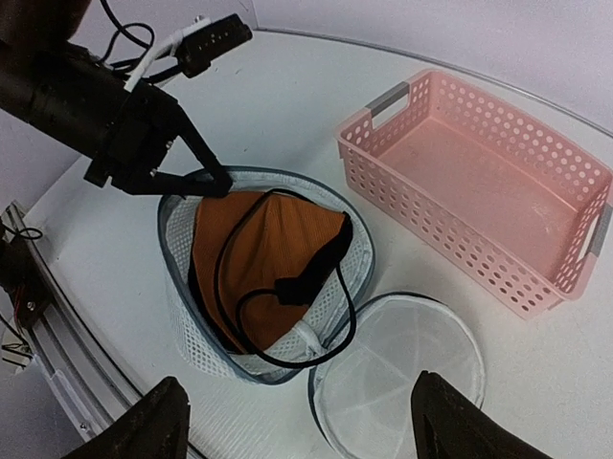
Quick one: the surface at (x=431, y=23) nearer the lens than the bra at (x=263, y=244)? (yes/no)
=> No.
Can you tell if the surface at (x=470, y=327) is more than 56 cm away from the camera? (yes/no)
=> No.
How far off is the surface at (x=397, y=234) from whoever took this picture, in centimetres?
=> 35.5 cm.
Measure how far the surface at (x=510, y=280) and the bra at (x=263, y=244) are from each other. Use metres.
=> 0.224 m.
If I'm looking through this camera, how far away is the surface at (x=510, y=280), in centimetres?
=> 25.7 cm.
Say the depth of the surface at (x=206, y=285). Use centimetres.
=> 22.5 cm.
